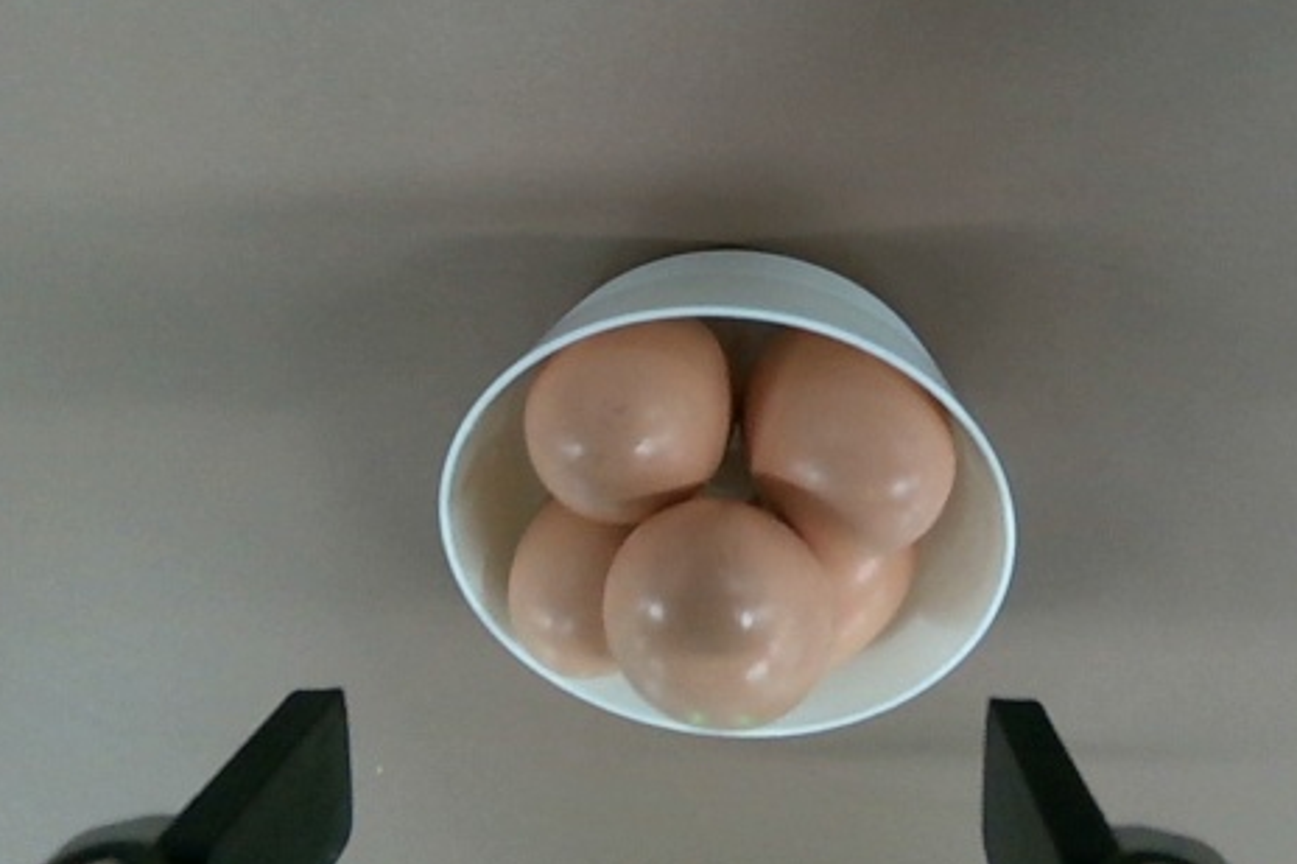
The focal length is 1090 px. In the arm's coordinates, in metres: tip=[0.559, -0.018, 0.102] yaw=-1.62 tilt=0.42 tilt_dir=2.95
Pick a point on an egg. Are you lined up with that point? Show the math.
Egg: at (633, 406)
Going straight down, the gripper lands at: (699, 538)
Offset right in the image ~ -0.013 m
Offset up in the image ~ 0.017 m
Image right, in the arm's axes = (cos(yaw), sin(yaw)) = (cos(-1.62), sin(-1.62)) = (-0.049, -0.999)
Image up, in the arm's axes = (-sin(yaw), cos(yaw)) = (0.999, -0.049)
Move = offset right * image right + offset up * image up = -0.013 * (-0.049, -0.999) + 0.017 * (0.999, -0.049) = (0.018, 0.012) m
Goal = tip + move = (0.559, -0.018) + (0.018, 0.012) = (0.577, -0.006) m
Distance to move = sqrt(0.018**2 + 0.012**2) = 0.022 m
Lined up (within 0.02 m)? 0.022 >= 0.02, so no
